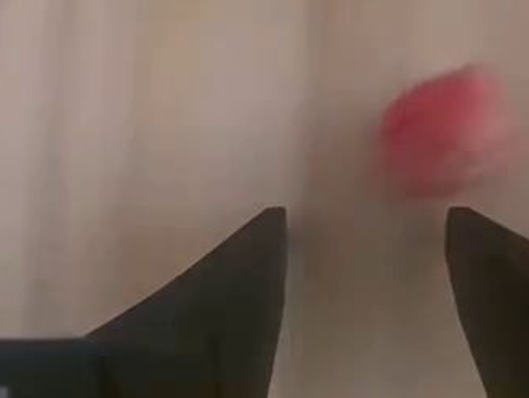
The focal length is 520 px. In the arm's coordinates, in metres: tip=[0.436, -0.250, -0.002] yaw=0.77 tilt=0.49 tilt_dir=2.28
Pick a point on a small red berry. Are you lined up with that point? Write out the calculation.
Small red berry: at (446, 132)
Where the gripper would land: (370, 222)
Error right in the image ≈ 0.018 m
Error up in the image ≈ 0.020 m
Image right, in the arm's axes = (cos(yaw), sin(yaw)) = (cos(0.77), sin(0.77)) = (0.718, 0.696)
Image up, in the arm's axes = (-sin(yaw), cos(yaw)) = (-0.696, 0.718)
Move = error right × image right + error up × image up = 0.018 × (0.718, 0.696) + 0.020 × (-0.696, 0.718) = (-0.001, 0.027) m
Target = tip + move = (0.436, -0.250) + (-0.001, 0.027) = (0.435, -0.223) m
Length of the move = √((-0.001)² + 0.027²) = 0.027 m
Lined up (within 0.02 m)? 0.027 ≥ 0.02, so no
